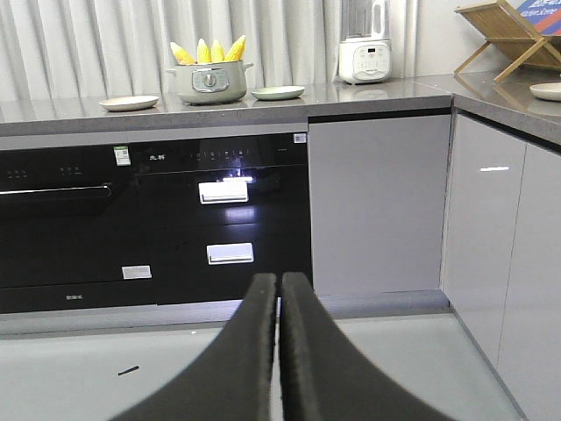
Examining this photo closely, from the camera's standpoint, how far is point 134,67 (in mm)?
1954

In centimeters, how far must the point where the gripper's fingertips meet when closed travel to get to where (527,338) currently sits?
112.0

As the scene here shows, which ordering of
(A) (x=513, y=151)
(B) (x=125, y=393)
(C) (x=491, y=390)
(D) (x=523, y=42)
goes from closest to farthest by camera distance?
(A) (x=513, y=151), (C) (x=491, y=390), (B) (x=125, y=393), (D) (x=523, y=42)

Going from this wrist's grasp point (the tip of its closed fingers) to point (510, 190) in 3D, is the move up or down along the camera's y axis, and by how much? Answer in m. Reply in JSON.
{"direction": "up", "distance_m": 0.046}

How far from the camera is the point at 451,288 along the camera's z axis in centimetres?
151.6

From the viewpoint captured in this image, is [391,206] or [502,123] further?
[391,206]

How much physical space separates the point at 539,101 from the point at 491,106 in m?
0.112

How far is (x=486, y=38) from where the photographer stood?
1799 millimetres

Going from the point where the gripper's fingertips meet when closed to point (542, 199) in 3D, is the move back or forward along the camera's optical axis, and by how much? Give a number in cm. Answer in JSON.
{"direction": "forward", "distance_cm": 81.3}

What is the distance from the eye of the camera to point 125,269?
1.585 meters

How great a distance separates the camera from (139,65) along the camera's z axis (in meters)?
1.934

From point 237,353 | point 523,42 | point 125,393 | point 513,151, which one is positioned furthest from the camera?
point 523,42

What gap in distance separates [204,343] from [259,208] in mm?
537

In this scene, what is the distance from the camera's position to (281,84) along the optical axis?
1.973m

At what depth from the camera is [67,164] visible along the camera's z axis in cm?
144.4

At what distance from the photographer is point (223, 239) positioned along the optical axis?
5.095 feet

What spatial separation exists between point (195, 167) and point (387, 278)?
0.809 m

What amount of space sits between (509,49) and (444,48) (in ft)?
0.921

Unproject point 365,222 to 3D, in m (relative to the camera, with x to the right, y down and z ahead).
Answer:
(0.294, 0.089, 1.532)

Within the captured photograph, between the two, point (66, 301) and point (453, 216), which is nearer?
point (453, 216)

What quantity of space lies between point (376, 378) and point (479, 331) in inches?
55.29

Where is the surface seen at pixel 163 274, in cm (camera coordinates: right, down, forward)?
(-43.3, 28.3, 159.9)

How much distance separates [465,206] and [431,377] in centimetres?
53.2

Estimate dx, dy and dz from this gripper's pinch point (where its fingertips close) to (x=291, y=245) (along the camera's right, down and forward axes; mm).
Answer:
(36, 143, 1444)

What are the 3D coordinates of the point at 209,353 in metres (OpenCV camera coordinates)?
(-0.013, 0.028, 0.078)

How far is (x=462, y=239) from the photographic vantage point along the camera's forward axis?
1.387m
